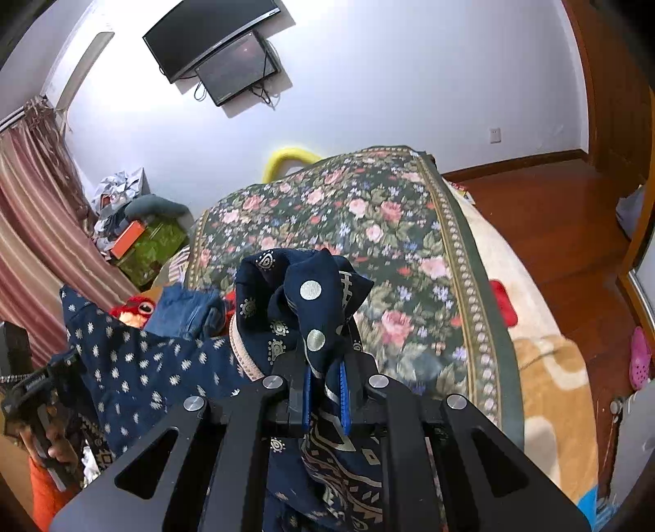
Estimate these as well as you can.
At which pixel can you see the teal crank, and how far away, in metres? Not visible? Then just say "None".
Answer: None
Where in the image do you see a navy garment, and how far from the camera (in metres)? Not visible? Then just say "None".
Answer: (303, 295), 0.101 metres
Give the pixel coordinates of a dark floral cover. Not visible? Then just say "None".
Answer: (393, 229)
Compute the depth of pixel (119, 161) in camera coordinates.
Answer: 1.325 metres
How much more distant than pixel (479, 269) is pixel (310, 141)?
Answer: 0.917 metres
